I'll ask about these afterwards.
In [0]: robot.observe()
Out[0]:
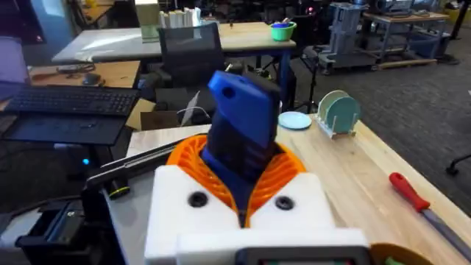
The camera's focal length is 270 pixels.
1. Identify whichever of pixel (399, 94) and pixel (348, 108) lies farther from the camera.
Pixel (399, 94).
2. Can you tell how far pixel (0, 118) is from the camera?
103 cm.
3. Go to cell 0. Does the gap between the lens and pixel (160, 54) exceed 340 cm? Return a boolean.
False
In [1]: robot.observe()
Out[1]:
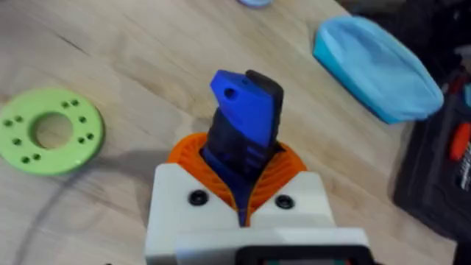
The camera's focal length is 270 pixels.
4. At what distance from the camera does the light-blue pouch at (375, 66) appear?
40 cm.
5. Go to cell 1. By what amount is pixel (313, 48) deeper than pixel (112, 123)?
13 cm.
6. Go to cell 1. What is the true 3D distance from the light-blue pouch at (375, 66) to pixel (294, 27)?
14 cm.
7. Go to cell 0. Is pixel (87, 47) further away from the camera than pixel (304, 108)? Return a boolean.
False
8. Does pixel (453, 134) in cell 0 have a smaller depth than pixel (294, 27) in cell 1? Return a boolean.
False
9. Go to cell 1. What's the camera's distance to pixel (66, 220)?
27 cm.
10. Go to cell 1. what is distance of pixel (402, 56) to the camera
38 cm.
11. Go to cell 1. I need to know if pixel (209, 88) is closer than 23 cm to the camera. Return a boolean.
False
